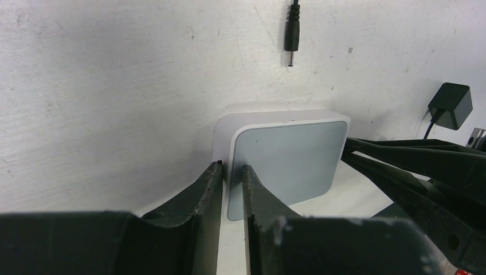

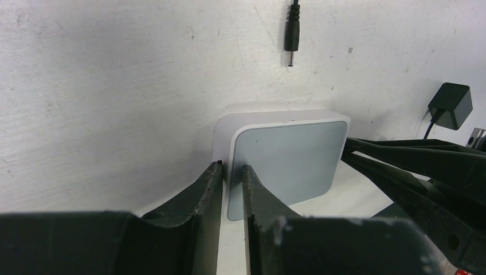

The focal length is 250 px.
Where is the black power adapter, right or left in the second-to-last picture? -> right
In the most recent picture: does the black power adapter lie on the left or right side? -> right
